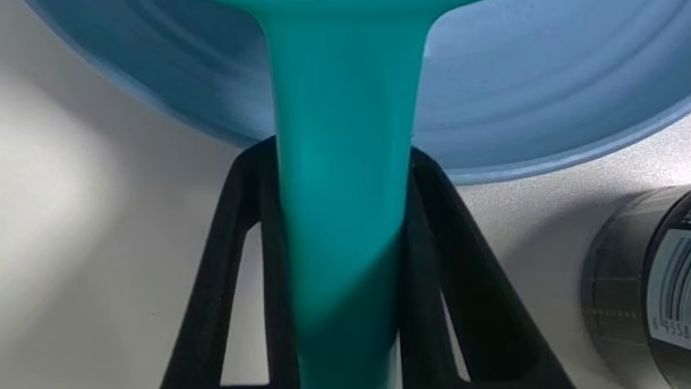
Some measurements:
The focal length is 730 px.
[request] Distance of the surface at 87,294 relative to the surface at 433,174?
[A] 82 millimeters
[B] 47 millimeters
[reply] A
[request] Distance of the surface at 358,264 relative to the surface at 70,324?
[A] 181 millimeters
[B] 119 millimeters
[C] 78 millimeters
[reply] C
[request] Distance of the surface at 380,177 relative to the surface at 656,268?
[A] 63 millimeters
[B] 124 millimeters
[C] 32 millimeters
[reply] A
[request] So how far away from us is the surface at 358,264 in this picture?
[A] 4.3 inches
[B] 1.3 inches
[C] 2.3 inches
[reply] A
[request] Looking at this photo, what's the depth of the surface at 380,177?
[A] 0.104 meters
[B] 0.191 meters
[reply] A
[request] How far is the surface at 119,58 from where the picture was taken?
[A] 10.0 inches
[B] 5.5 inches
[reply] B
